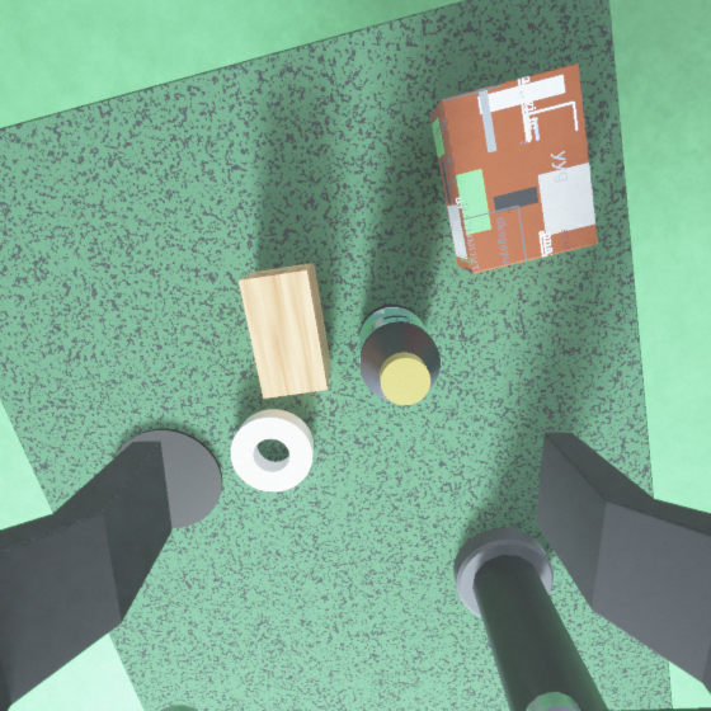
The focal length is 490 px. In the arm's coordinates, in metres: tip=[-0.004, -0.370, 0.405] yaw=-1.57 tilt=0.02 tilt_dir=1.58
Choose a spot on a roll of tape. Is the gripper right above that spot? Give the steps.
Roll of tape: at (267, 469)
Spot straight below the gripper: (355, 288)
Gap right in the image ≈ -0.078 m
Gap up in the image ≈ -0.154 m
Image right, in the arm's axes = (cos(yaw), sin(yaw)) = (cos(-1.57), sin(-1.57)) = (0.001, -1.000)
Image up, in the arm's axes = (-sin(yaw), cos(yaw)) = (1.000, 0.001)
Move = gap right × image right + gap up × image up = -0.078 × (0.001, -1.000) + (-0.154) × (1.000, 0.001) = (-0.154, 0.078) m
Goal = tip + move = (-0.004, -0.370) + (-0.154, 0.078) = (-0.158, -0.292) m
Distance to move = √((-0.154)² + 0.078²) = 0.173 m
Lined up (within 0.02 m)? 0.173 ≥ 0.02, so no
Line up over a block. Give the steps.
Block: at (287, 330)
Spot straight below the gripper: (355, 288)
Gap right in the image ≈ -0.048 m
Gap up in the image ≈ -0.021 m
Image right, in the arm's axes = (cos(yaw), sin(yaw)) = (cos(-1.57), sin(-1.57)) = (0.001, -1.000)
Image up, in the arm's axes = (-sin(yaw), cos(yaw)) = (1.000, 0.001)
Move = gap right × image right + gap up × image up = -0.048 × (0.001, -1.000) + (-0.021) × (1.000, 0.001) = (-0.021, 0.048) m
Goal = tip + move = (-0.004, -0.370) + (-0.021, 0.048) = (-0.025, -0.322) m
Distance to move = √((-0.021)² + 0.048²) = 0.052 m
Already lined up (within 0.02 m)? 0.052 ≥ 0.02, so no
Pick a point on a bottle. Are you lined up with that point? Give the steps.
Bottle: at (398, 354)
Spot straight below the gripper: (355, 288)
Gap right in the image ≈ 0.026 m
Gap up in the image ≈ -0.026 m
Image right, in the arm's axes = (cos(yaw), sin(yaw)) = (cos(-1.57), sin(-1.57)) = (0.001, -1.000)
Image up, in the arm's axes = (-sin(yaw), cos(yaw)) = (1.000, 0.001)
Move = gap right × image right + gap up × image up = 0.026 × (0.001, -1.000) + (-0.026) × (1.000, 0.001) = (-0.026, -0.026) m
Goal = tip + move = (-0.004, -0.370) + (-0.026, -0.026) = (-0.030, -0.396) m
Distance to move = √((-0.026)² + (-0.026)²) = 0.037 m
Lined up (within 0.02 m)? 0.037 ≥ 0.02, so no
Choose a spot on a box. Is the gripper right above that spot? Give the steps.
Box: at (516, 169)
Spot straight below the gripper: (355, 288)
Gap right in the image ≈ 0.107 m
Gap up in the image ≈ 0.085 m
Image right, in the arm's axes = (cos(yaw), sin(yaw)) = (cos(-1.57), sin(-1.57)) = (0.001, -1.000)
Image up, in the arm's axes = (-sin(yaw), cos(yaw)) = (1.000, 0.001)
Move = gap right × image right + gap up × image up = 0.107 × (0.001, -1.000) + 0.085 × (1.000, 0.001) = (0.085, -0.107) m
Goal = tip + move = (-0.004, -0.370) + (0.085, -0.107) = (0.081, -0.477) m
Distance to move = √(0.085² + (-0.107)²) = 0.137 m
Lined up (within 0.02 m)? 0.137 ≥ 0.02, so no
